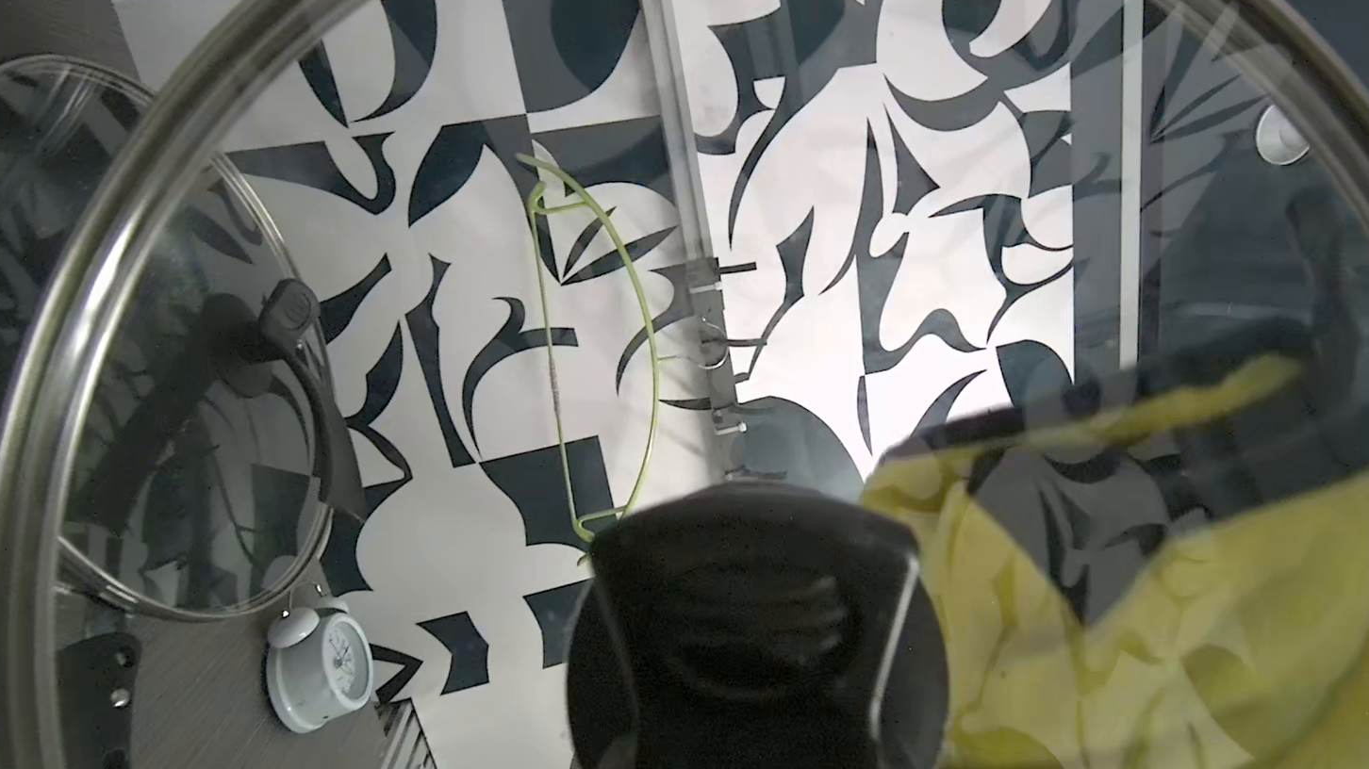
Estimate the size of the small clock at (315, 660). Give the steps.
Actual span ≈ 9.3 cm
Edges: (301, 607), (332, 718)
Apparent span = √((332 − 301)² + (718 − 607)²) = 115 px
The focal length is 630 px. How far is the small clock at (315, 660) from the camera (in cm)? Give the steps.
Depth = focal length × actual span / apparent span = 630 × 9.3 / 115 = 50.9 cm
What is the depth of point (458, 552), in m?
0.72
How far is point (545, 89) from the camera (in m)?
0.64
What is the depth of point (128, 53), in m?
0.53
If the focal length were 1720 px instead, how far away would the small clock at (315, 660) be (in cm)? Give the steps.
Depth = focal length × actual span / apparent span = 1720 × 9.3 / 115 = 139.1 cm
